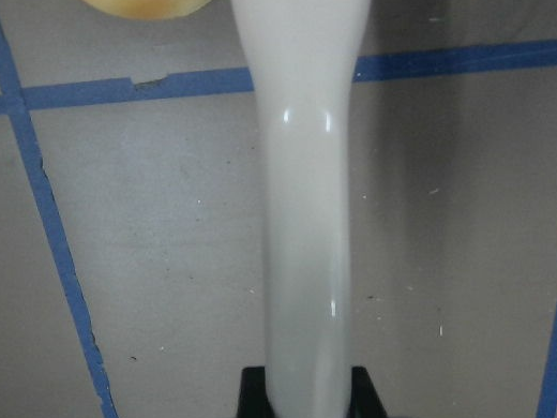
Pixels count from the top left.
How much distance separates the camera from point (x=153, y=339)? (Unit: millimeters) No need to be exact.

265 millimeters

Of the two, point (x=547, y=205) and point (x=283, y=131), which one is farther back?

Point (x=547, y=205)

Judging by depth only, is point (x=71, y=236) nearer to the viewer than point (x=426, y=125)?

No

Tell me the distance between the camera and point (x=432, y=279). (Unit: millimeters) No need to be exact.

238 millimeters

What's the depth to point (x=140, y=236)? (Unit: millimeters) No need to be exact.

239 millimeters

